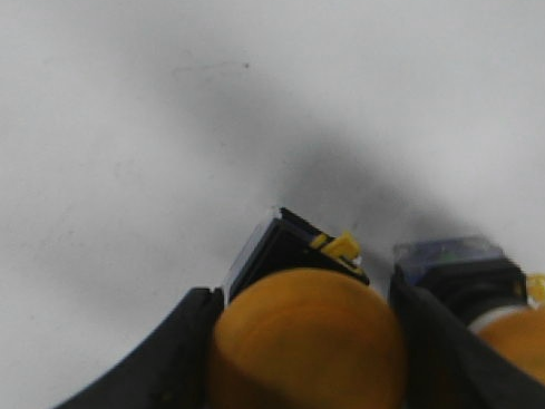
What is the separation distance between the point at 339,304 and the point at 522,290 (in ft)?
0.289

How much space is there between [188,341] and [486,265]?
10.9 centimetres

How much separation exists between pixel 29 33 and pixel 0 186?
0.051 metres

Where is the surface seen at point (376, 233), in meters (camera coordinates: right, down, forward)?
(0.038, 0.010, 0.196)

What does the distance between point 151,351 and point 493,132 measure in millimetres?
144

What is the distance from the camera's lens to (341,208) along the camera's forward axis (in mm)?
193

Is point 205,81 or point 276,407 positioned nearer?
point 276,407

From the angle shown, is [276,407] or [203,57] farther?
[203,57]

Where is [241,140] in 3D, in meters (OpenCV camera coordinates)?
(-0.011, -0.022, 0.186)

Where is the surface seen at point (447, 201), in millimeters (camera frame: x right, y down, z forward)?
(63, -1, 193)

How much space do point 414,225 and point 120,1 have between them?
0.405 feet

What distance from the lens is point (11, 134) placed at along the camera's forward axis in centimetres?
18.4

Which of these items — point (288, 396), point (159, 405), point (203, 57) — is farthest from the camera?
point (203, 57)

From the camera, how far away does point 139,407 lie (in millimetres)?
75

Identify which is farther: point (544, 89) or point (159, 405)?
point (544, 89)

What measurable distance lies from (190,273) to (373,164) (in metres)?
0.076

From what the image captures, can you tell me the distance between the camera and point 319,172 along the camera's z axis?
0.190 m

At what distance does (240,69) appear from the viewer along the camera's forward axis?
181 mm

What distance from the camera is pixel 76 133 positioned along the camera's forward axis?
184 mm

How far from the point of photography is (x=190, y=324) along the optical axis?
0.344 ft

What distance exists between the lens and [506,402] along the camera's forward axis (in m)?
0.074

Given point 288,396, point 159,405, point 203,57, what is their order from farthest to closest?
point 203,57, point 288,396, point 159,405

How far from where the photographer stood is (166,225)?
0.193m
